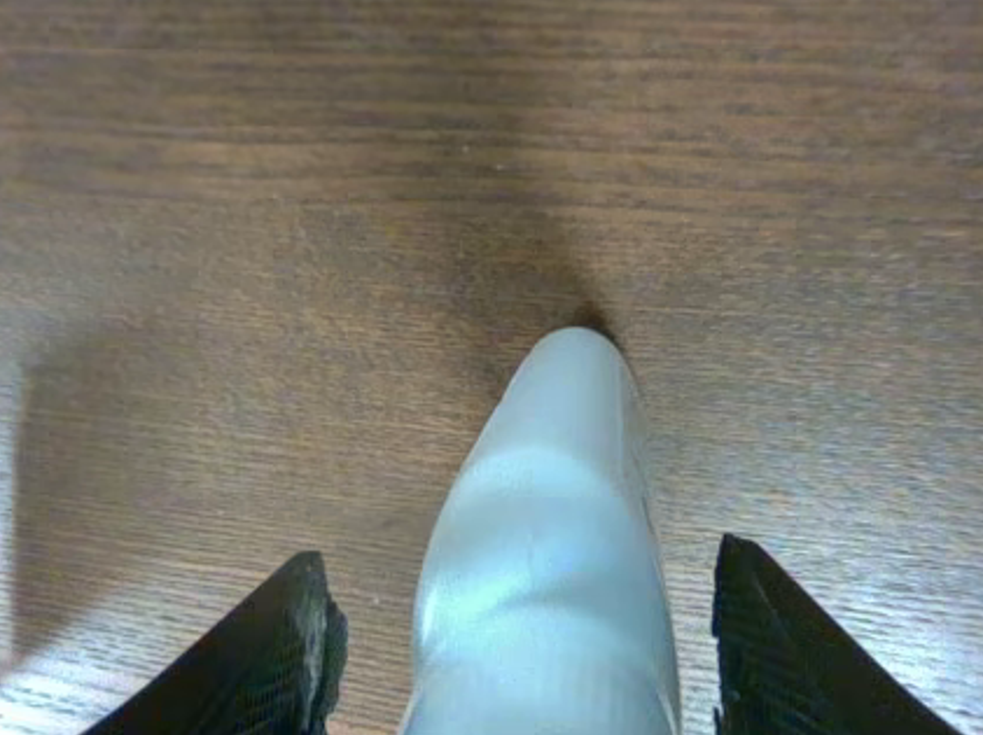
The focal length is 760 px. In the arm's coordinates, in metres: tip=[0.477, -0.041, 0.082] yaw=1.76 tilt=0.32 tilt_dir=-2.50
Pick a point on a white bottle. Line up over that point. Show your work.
White bottle: at (547, 661)
Where the gripper would land: (488, 594)
Error right in the picture ≈ 0.008 m
Error up in the picture ≈ 0.001 m
Picture right, in the arm's axes = (cos(yaw), sin(yaw)) = (cos(1.76), sin(1.76)) = (-0.188, 0.982)
Picture up, in the arm's axes = (-sin(yaw), cos(yaw)) = (-0.982, -0.188)
Move = error right * picture right + error up * picture up = 0.008 * (-0.188, 0.982) + 0.001 * (-0.982, -0.188) = (-0.002, 0.008) m
Goal = tip + move = (0.477, -0.041) + (-0.002, 0.008) = (0.475, -0.033) m
Distance to move = sqrt((-0.002)^2 + 0.008^2) = 0.008 m
Lined up before the move (within 0.02 m)? 0.008 < 0.02, so yes
